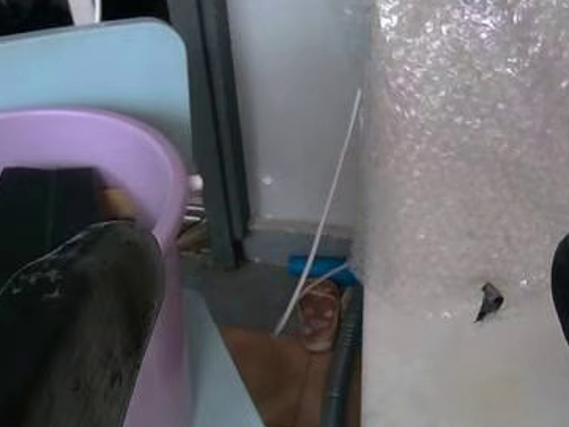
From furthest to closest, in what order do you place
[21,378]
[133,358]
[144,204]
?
[144,204], [133,358], [21,378]

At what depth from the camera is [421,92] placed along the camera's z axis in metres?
0.420

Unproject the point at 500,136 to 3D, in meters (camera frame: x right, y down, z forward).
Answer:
(0.140, -0.050, 0.409)

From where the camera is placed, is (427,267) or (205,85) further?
(205,85)

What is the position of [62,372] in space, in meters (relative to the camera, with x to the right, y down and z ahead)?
(-0.023, 0.016, 0.067)

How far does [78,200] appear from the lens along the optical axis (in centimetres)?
61.2

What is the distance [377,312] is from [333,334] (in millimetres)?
614

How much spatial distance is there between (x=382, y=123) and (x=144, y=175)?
0.248m

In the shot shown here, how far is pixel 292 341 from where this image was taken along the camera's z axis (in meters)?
1.167

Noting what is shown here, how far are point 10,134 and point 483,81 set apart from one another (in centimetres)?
46.2

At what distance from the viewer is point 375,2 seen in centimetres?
40.9

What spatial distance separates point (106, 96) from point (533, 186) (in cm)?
45.7

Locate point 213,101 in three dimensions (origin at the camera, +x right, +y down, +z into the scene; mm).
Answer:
(-120, -191, 1103)

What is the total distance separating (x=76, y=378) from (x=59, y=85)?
0.650 metres

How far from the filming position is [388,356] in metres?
0.652

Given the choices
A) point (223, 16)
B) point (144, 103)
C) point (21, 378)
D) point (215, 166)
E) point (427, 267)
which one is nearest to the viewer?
point (21, 378)

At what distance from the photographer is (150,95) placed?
702 millimetres

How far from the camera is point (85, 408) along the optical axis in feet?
0.243

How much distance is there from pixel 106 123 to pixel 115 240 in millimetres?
552

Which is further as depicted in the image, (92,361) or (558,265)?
(558,265)

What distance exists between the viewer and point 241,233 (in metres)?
1.284

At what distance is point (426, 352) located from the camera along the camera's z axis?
0.535 meters

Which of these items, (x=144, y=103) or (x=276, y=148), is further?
(x=276, y=148)
